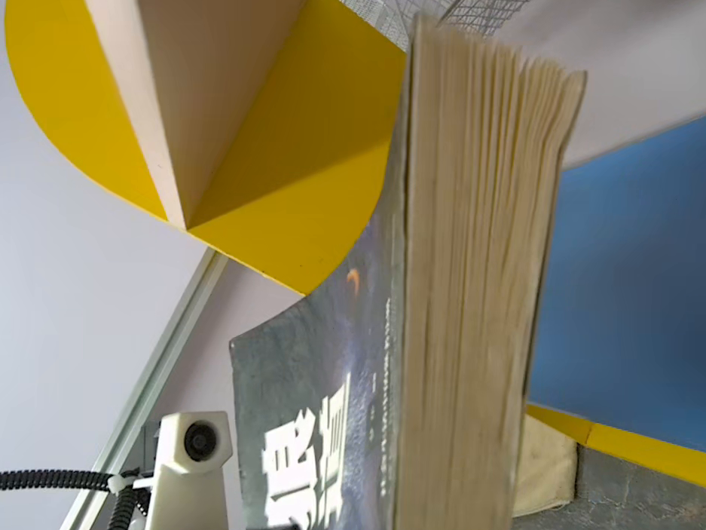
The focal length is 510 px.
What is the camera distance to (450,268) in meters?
0.074

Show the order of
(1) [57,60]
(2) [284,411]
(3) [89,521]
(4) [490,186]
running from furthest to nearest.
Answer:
(3) [89,521] → (1) [57,60] → (2) [284,411] → (4) [490,186]

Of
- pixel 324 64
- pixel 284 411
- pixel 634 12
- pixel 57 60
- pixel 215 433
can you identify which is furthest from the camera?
pixel 634 12

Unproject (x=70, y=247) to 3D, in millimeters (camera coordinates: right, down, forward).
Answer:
(-334, -15, 680)

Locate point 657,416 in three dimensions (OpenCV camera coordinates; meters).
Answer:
(0.161, 0.075, 0.241)

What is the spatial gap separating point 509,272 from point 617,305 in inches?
10.83

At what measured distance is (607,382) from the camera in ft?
0.932

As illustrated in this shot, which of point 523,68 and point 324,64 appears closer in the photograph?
point 523,68

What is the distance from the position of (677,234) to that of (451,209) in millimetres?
279

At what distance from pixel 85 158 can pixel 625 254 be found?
1.153ft

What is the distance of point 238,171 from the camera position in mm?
378

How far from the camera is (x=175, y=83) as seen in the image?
0.157 m

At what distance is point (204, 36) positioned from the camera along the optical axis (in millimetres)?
167

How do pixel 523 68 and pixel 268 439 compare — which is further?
pixel 268 439

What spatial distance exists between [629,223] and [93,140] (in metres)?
0.353

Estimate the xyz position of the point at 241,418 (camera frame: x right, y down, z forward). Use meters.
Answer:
(-0.058, 0.079, 0.282)

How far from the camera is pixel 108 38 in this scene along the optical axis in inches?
4.97

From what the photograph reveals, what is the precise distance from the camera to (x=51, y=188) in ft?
2.225

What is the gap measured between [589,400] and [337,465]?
0.601ft

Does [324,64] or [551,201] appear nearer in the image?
[551,201]

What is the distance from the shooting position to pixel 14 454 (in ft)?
2.134

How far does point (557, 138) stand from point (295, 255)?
31.7 cm

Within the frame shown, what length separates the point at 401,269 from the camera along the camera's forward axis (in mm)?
75
